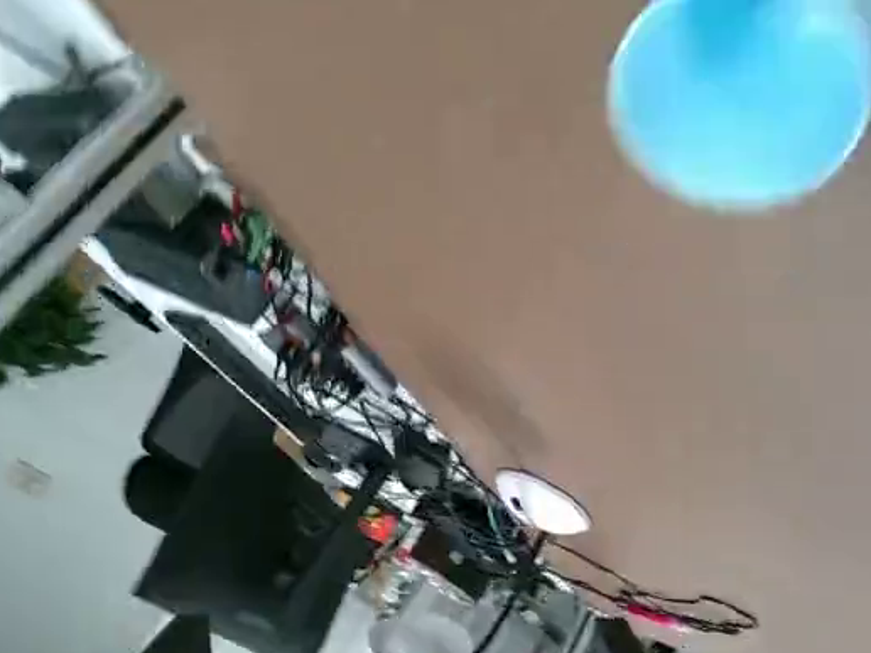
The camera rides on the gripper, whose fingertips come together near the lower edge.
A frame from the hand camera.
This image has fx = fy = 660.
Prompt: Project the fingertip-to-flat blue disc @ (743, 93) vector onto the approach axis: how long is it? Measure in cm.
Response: Roughly 9.2 centimetres ahead of the tips.

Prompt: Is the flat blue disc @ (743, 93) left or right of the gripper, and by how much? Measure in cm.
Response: 11.2 centimetres to the right.

